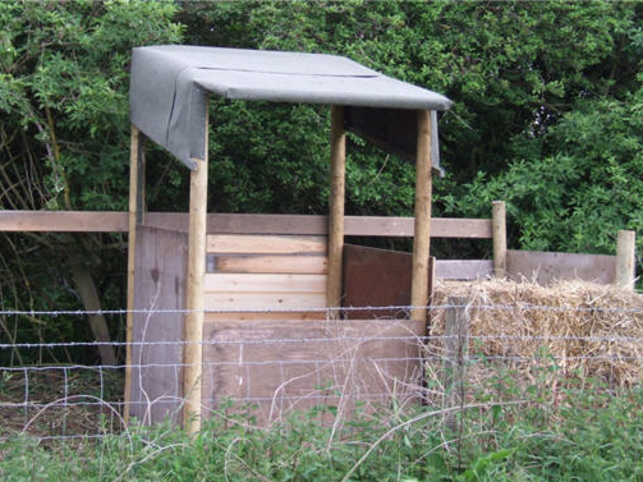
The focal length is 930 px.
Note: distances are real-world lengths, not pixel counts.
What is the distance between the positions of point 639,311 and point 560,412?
1.11 m

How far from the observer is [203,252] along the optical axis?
5245mm

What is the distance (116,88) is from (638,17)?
533 centimetres

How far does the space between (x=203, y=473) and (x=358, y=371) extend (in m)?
1.84

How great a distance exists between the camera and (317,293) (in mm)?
7422

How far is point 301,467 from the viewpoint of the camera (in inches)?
150

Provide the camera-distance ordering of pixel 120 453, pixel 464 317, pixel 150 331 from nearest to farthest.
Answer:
1. pixel 120 453
2. pixel 464 317
3. pixel 150 331

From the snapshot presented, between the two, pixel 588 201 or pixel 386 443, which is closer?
pixel 386 443

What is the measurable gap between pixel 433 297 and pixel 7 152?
4.80m

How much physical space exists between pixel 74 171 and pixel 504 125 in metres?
4.61

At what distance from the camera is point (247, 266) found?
7136 mm

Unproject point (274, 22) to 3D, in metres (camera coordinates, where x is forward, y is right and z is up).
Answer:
(8.18, -0.42, 1.93)

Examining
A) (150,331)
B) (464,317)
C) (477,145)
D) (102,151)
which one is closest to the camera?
(464,317)

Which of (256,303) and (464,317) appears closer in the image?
(464,317)

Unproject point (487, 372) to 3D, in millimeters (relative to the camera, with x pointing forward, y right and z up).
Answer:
(5271, 946, -750)

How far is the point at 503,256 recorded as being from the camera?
7358 mm

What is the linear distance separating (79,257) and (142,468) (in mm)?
5385

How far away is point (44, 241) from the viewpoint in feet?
28.1

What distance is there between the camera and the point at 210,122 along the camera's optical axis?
28.1 feet

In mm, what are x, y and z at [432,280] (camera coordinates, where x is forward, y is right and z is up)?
(5767, 693, -247)

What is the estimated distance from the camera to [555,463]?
4170 mm

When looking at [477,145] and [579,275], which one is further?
[477,145]

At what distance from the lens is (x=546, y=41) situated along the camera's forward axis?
30.2 feet
